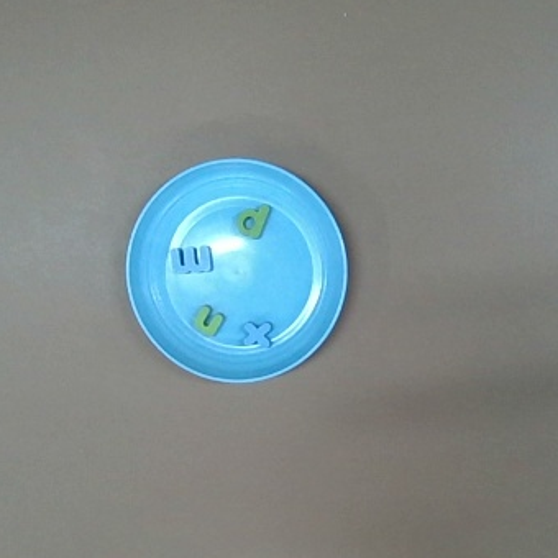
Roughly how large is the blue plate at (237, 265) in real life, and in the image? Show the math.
Actual size ≈ 19.9 cm
Opposite edges: (237, 160), (237, 381)
Apparent size = 381 − 160 = 221 px
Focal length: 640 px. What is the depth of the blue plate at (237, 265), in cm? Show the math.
Depth = focal length × actual size / apparent size = 640 × 19.9 / 221 = 57.6 cm
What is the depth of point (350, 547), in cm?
64.4
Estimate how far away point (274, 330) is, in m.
0.599
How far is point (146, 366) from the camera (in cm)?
61.7
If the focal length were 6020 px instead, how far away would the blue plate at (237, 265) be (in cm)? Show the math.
Depth = focal length × actual size / apparent size = 6020 × 19.9 / 221 = 542.1 cm
